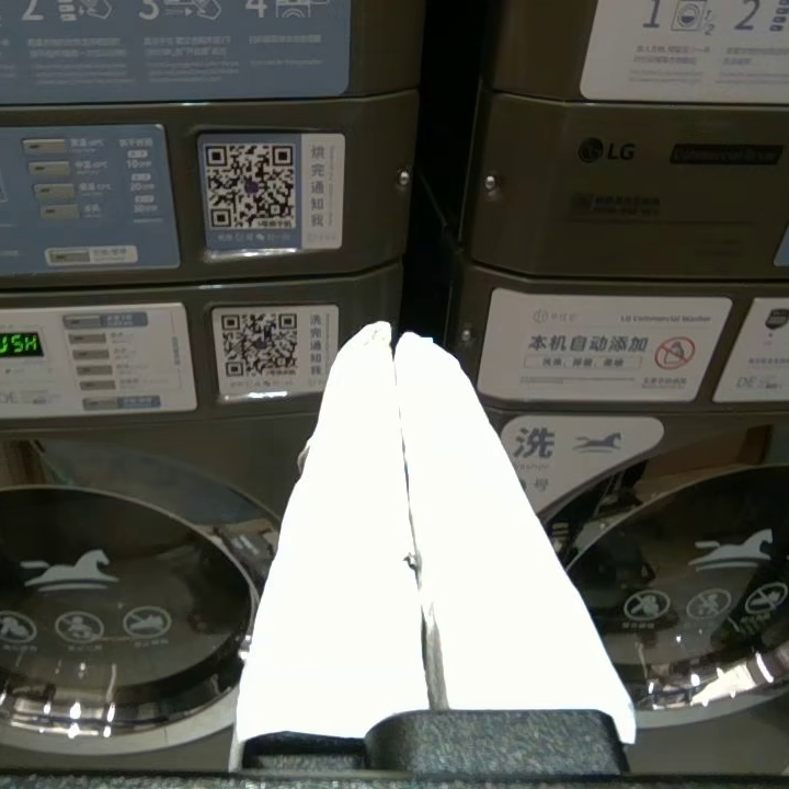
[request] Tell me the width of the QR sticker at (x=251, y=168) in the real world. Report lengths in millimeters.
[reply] 63 millimeters
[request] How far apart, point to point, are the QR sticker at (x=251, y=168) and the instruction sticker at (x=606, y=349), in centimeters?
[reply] 33 centimeters
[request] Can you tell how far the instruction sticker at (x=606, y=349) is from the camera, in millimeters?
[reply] 599 millimeters
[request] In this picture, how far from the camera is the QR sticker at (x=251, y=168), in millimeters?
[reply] 496 millimeters
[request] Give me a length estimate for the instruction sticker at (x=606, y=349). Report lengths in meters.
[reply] 0.19 meters
